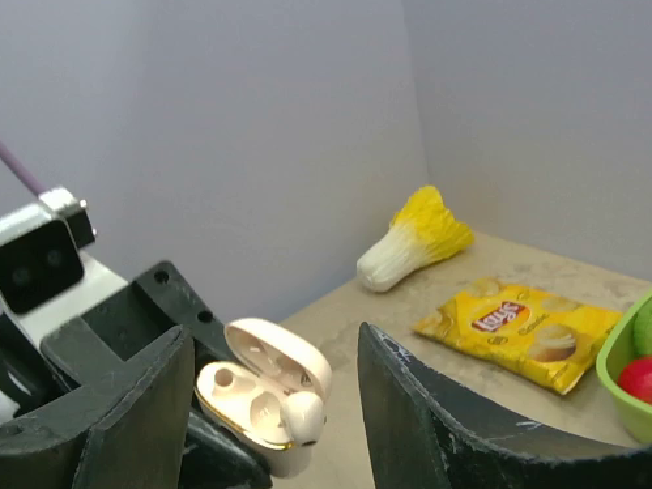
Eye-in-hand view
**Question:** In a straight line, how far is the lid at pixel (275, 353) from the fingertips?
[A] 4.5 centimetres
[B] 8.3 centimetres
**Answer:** A

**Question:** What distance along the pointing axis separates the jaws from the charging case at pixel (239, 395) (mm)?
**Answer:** 8 millimetres

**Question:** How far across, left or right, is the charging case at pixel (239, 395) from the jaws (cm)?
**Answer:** left: 1.3 centimetres

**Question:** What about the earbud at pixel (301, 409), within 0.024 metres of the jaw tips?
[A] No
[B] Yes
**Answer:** A

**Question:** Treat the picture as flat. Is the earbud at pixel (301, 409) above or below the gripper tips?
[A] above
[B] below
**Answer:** B

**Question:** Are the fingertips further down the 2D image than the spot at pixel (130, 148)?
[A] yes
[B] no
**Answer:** A

